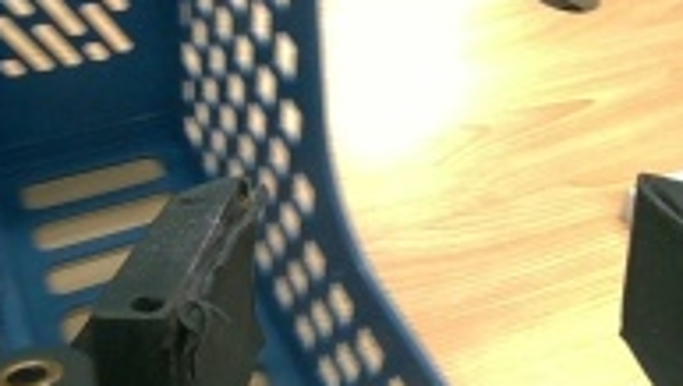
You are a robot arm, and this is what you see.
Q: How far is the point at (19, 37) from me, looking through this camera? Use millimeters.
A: 290 mm
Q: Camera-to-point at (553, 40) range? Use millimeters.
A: 461 mm
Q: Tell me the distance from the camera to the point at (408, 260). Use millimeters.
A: 324 mm
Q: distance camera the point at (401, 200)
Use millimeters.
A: 349 mm
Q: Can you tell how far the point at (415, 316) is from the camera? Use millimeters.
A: 303 mm
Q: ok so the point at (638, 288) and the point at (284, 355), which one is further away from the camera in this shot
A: The point at (284, 355)
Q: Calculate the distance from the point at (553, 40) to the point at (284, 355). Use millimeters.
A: 282 mm
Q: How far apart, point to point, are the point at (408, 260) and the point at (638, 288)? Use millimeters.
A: 227 mm
